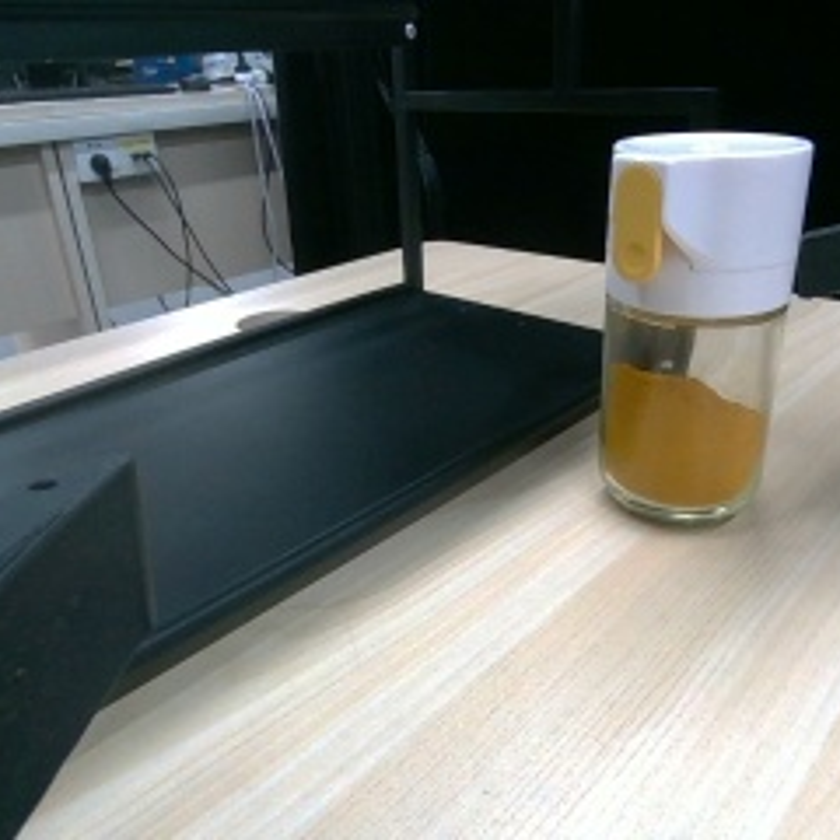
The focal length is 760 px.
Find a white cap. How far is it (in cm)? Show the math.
Pixel: (705, 183)
Endpoints: (610, 225), (799, 225)
Span in the image = 799 - 610 = 189 px
True span: about 5.5 cm
Depth = focal length * true span / span in the image = 760 * 5.5 / 189 = 22.1 cm
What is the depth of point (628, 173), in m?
0.209
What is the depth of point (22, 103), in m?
1.595
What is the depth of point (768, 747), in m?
0.183
